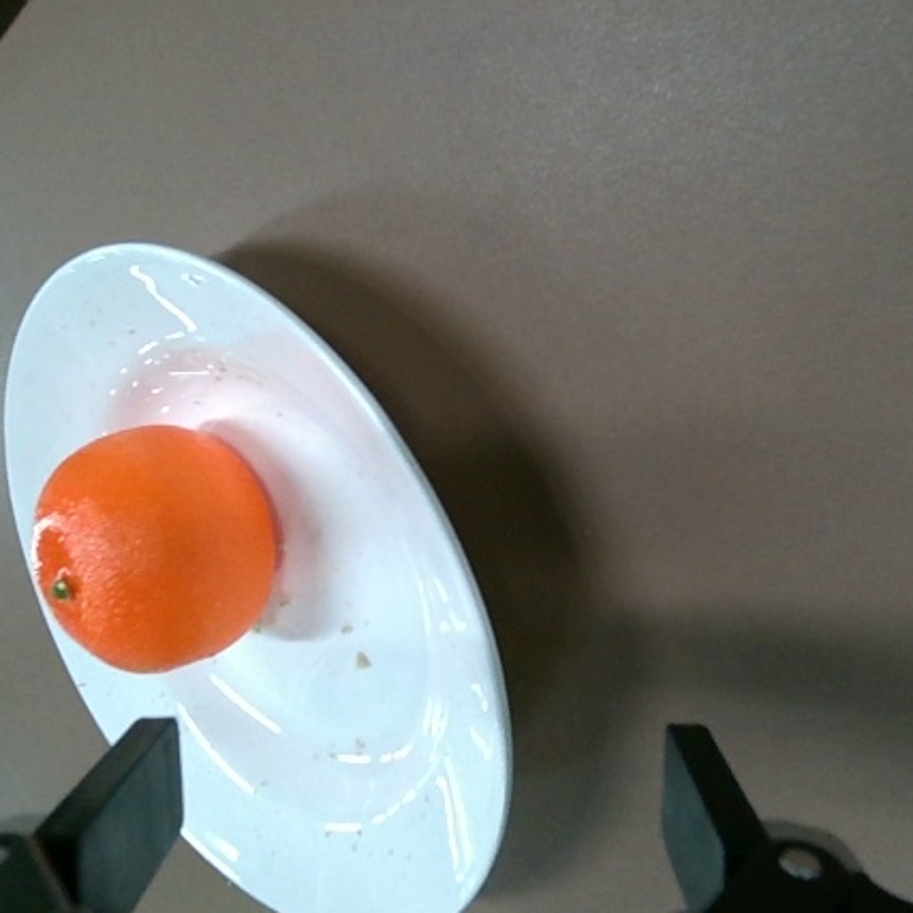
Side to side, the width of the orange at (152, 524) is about 6.9 cm.
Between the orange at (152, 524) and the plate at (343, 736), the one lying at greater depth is the plate.
